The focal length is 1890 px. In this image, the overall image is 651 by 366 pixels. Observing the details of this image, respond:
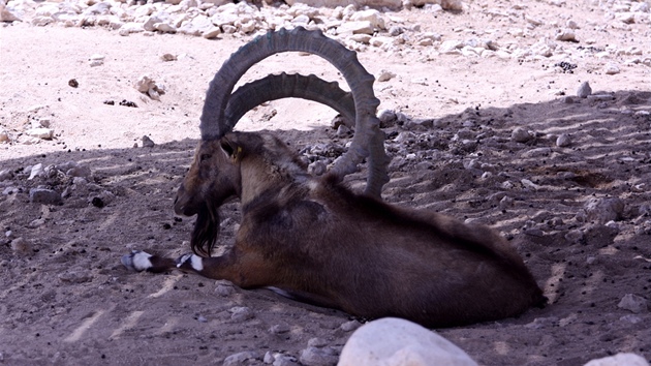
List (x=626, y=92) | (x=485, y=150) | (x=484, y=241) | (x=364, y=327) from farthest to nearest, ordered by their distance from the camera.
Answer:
(x=626, y=92)
(x=485, y=150)
(x=484, y=241)
(x=364, y=327)

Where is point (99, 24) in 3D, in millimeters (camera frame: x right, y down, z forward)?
(-3159, -2219, 26391)

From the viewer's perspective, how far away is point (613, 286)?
11680mm

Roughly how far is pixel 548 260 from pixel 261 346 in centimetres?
386

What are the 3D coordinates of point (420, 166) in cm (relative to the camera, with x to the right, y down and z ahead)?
(82, -14, 1636)

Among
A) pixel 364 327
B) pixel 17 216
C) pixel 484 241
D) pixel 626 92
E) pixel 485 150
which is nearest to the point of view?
pixel 364 327

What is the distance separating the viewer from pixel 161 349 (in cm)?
937

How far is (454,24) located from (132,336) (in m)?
19.7

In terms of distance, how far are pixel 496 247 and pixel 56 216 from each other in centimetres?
450

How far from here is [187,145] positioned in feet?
61.7

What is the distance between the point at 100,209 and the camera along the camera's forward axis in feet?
49.0

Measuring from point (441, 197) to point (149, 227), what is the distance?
99.2 inches

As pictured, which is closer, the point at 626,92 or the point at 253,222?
the point at 253,222

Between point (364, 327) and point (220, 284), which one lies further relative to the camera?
point (220, 284)

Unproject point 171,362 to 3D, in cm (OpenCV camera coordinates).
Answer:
(-74, 86, 906)

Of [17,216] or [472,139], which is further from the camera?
[472,139]

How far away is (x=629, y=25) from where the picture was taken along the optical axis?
104ft

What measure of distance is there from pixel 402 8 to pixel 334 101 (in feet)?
54.3

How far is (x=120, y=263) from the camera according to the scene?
1254 centimetres

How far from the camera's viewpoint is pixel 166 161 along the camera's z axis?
682 inches

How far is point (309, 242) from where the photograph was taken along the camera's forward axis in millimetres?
11602

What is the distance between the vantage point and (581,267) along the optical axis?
12547 millimetres

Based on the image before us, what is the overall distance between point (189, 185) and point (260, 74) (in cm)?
1022
